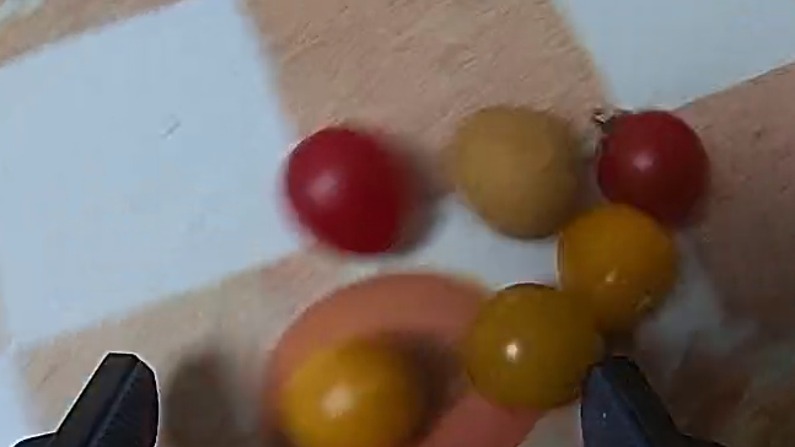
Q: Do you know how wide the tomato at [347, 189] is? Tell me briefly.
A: Roughly 2.2cm.
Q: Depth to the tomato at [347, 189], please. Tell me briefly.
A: Maybe 12.7cm.
